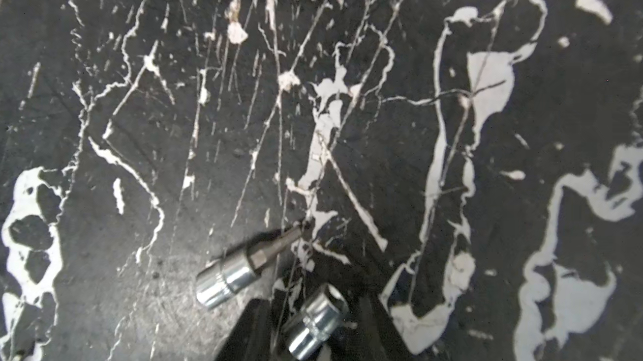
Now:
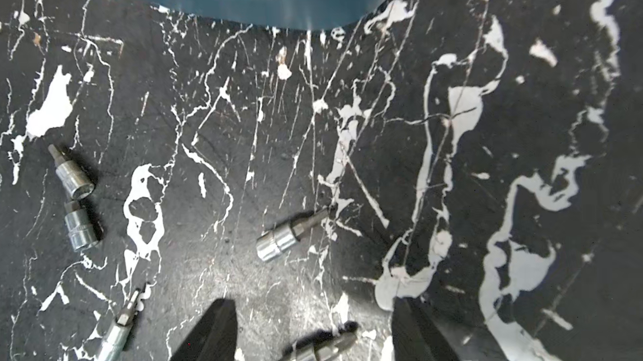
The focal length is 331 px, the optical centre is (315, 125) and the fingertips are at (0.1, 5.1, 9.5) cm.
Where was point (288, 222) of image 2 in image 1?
[243, 249]
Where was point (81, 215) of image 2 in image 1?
out of view
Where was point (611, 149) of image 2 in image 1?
out of view
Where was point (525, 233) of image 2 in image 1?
[574, 253]
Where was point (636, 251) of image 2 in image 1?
out of view
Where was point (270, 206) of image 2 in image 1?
[218, 223]
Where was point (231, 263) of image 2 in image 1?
[162, 307]
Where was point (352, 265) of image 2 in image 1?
[336, 305]
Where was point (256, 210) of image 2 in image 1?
[197, 231]
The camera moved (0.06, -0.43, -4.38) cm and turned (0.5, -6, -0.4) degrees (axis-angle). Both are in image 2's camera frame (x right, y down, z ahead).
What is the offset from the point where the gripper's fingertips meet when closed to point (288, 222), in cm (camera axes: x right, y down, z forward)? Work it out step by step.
Match in image 1: (243, 249)
Lens distortion: small
Corrected for the turn = (243, 249) rotated by (-0.5, 6, 0.4) degrees = (278, 250)
Shift in y = 250 - 222 = 28 px
Pixels from centre = 250 - 125 = 125 px
Depth = (focal length * move down - pixels from centre * move ahead) / shift = (331 * (-0.43) - 125 * (-4.38)) / 28 = (-142.33 - (-547.5)) / 28 = 405.17 / 28 = 14.5 cm
Right of the camera: about -1.2 cm
Down from the camera: about 4.0 cm
Offset = (right, down, depth) - fingertips = (-1.2, 4.0, 14.5) - (0.1, 5.1, 9.5) = (-1.3, -1.1, 5.0) cm
If I closed now, would that point be between the fingertips? no
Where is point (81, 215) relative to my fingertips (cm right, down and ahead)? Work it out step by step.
Match in image 1: out of view, so can't triangulate
Depth by eye: about 17.1 cm
Right of the camera: about -12.1 cm
Down from the camera: about 4.3 cm
Offset = (right, down, depth) - fingertips = (-12.1, 4.3, 17.1) - (0.1, 5.1, 9.5) = (-12.2, -0.8, 7.6) cm
If I closed now, would that point be between the fingertips? no
